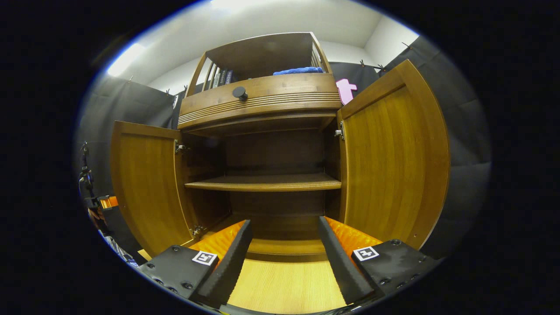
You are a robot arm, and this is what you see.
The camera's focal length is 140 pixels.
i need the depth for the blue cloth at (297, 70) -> 0.142 metres
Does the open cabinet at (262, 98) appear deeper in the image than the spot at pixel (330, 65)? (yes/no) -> no
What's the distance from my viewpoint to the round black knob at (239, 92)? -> 0.123 metres
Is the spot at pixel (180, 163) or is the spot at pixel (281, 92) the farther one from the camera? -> the spot at pixel (180, 163)
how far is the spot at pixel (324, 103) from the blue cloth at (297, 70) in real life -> 0.070 metres
